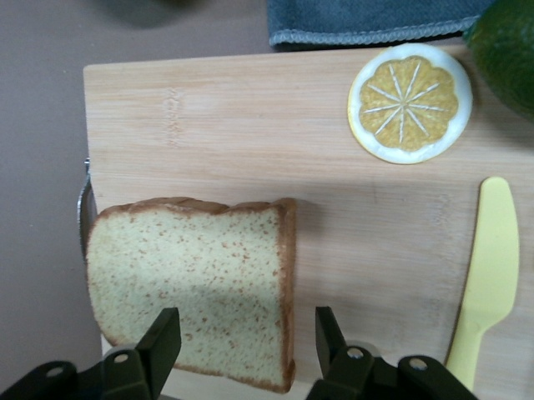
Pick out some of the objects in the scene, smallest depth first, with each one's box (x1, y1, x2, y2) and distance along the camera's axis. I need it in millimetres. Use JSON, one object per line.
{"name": "lemon slice", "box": [348, 43, 472, 164], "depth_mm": 161}
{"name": "yellow plastic knife", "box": [446, 177, 519, 390], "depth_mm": 164}
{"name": "blue cloth", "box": [268, 0, 494, 47], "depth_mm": 176}
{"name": "wooden cutting board", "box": [84, 46, 534, 400], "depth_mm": 179}
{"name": "bread slice", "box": [87, 198, 296, 392], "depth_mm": 190}

